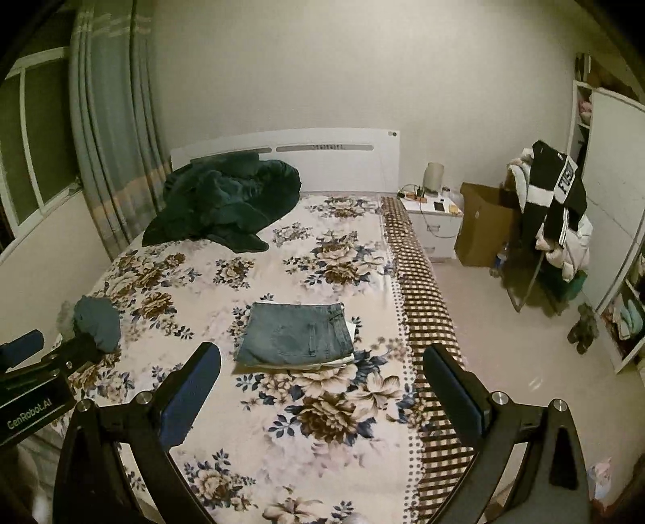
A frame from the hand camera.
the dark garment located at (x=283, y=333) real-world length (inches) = 12.5
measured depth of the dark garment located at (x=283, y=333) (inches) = 29.4
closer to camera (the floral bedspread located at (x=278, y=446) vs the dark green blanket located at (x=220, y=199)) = floral bedspread
